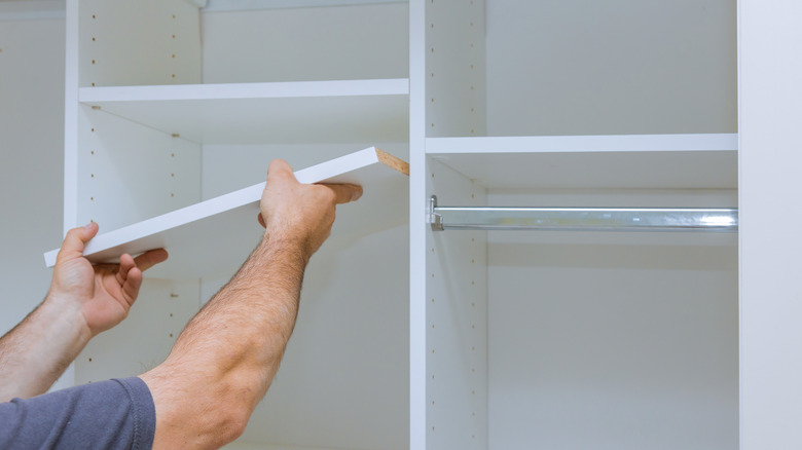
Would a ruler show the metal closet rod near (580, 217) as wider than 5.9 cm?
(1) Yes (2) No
(2) No
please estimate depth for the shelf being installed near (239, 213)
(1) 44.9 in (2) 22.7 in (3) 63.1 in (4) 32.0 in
(3) 63.1 in
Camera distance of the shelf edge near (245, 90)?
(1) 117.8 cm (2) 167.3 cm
(2) 167.3 cm
